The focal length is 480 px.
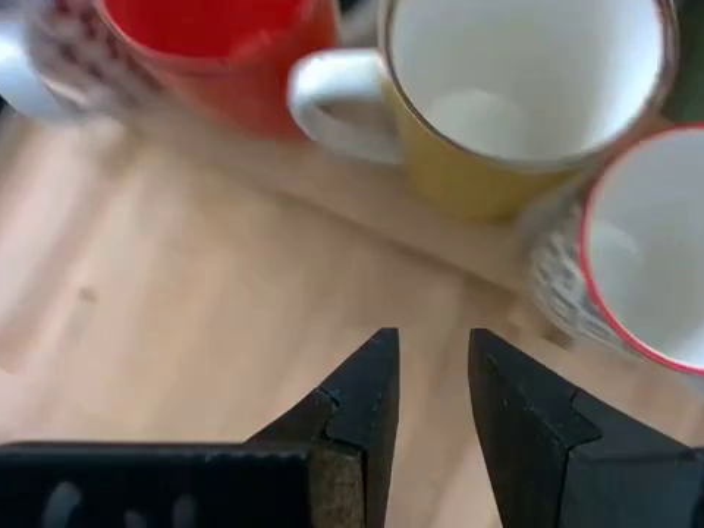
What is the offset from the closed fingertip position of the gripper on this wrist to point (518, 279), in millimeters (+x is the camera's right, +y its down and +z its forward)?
(70, -12, 144)

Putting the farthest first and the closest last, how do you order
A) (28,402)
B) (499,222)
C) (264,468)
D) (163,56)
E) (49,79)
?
(28,402) → (499,222) → (49,79) → (163,56) → (264,468)

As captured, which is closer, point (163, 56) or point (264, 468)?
point (264, 468)

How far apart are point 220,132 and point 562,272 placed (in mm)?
201

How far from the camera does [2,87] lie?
194 mm

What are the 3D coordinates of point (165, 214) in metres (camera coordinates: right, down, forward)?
(-0.122, -0.032, 0.323)

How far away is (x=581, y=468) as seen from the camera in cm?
5.3

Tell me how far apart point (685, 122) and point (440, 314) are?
0.578 feet

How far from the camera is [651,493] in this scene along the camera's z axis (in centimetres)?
4.1

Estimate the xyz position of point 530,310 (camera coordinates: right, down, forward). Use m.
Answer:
(0.113, 0.029, 0.293)

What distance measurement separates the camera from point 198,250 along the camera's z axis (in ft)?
1.044

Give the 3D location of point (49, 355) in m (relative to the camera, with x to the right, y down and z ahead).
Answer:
(-0.192, 0.058, 0.318)

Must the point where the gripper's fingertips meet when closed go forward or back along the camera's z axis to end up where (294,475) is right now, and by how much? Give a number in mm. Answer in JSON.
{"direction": "back", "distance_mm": 73}

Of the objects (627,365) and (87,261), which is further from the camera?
(87,261)

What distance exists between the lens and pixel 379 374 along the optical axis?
79mm

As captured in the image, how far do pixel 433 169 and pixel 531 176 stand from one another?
0.138 ft

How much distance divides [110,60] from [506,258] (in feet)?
0.724

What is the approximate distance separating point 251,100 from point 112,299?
188 mm

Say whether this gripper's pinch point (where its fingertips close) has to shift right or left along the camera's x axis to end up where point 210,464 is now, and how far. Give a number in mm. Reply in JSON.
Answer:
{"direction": "left", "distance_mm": 31}

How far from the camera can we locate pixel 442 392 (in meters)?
0.293

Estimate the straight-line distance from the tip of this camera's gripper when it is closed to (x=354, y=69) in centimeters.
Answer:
10.8

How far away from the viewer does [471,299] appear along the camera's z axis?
11.73 inches

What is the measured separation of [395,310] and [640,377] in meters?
0.161

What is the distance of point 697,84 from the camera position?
210 mm

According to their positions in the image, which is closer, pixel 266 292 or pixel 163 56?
pixel 163 56

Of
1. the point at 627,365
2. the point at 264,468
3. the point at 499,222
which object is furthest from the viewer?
the point at 627,365

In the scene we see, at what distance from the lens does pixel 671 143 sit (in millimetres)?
153
